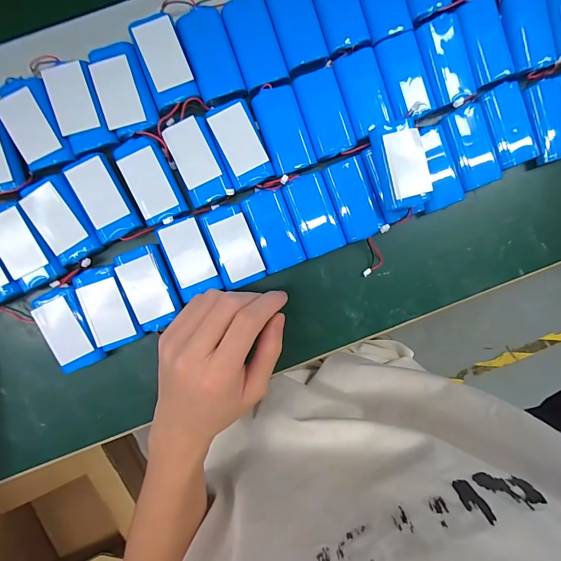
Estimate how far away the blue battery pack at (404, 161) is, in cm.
28.9
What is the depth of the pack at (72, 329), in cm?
29.0
